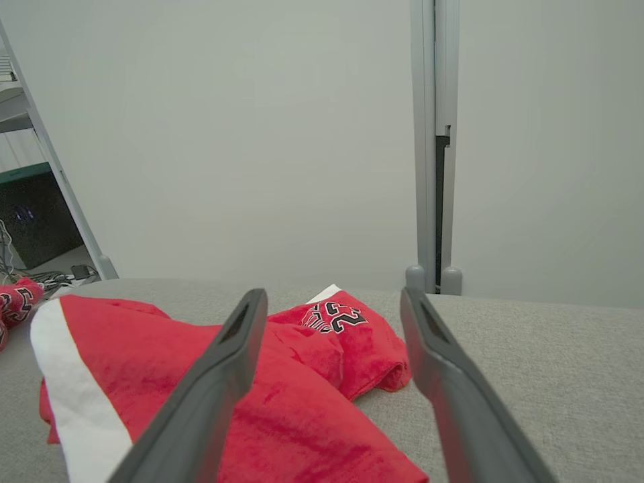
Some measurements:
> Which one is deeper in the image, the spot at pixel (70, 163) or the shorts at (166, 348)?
spot at pixel (70, 163)
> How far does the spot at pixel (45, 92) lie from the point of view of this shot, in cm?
82.7
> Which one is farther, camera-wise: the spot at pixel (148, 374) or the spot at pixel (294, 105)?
spot at pixel (294, 105)
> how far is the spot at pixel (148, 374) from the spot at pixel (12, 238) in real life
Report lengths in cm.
198.1
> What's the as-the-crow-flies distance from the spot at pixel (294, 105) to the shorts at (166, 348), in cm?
53.6
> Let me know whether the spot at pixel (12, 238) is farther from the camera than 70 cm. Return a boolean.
True
